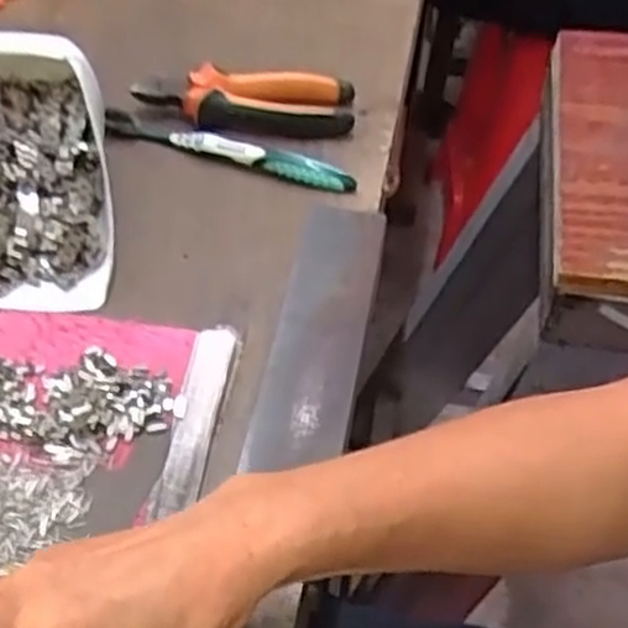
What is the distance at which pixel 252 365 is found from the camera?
0.49 m

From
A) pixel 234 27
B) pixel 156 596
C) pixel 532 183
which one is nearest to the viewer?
pixel 156 596

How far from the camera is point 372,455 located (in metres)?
0.36

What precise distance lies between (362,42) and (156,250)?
293 millimetres

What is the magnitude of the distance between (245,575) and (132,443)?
0.14 metres

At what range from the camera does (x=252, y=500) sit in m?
0.33

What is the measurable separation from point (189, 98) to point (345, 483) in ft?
1.23

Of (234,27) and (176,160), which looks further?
(234,27)

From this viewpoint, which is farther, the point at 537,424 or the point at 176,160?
the point at 176,160

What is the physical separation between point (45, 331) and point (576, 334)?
360 millimetres

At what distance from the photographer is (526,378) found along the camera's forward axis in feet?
2.21

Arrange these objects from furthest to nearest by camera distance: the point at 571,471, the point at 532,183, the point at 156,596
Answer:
the point at 532,183 → the point at 571,471 → the point at 156,596

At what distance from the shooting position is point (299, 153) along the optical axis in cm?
58.8

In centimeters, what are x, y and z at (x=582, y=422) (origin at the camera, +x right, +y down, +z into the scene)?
(10.7, 4.5, 36.8)

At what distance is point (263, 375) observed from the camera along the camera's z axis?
1.565 feet

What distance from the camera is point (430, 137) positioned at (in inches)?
71.70

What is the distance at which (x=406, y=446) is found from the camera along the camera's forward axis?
0.36 metres

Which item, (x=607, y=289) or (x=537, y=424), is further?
(x=607, y=289)

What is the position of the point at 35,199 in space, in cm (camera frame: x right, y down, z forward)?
(-16.6, -6.8, 52.5)

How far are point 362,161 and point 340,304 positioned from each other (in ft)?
0.46

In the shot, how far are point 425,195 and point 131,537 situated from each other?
148.6 cm

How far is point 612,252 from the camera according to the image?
24.11 inches

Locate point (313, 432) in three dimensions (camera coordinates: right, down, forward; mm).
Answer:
(-1, 61, 450)
